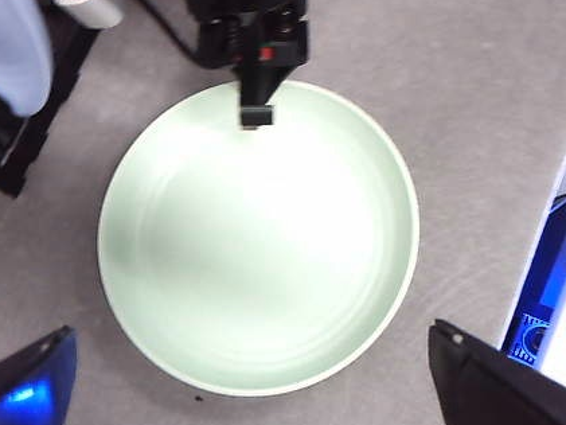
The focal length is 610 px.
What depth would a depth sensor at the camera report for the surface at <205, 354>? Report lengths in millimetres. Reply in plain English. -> Looks like 387 millimeters.
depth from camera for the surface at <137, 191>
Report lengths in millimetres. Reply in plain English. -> I'd say 410 millimeters.
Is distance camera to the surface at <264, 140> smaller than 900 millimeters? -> Yes
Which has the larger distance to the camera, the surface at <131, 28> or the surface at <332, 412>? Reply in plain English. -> Looks like the surface at <131, 28>.
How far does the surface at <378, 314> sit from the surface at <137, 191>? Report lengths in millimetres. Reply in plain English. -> Roughly 178 millimeters.
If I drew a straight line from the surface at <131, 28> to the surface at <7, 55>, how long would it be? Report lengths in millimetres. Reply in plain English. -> Straight line: 92 millimeters.
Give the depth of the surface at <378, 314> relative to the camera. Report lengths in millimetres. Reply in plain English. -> It's roughly 372 millimeters from the lens.
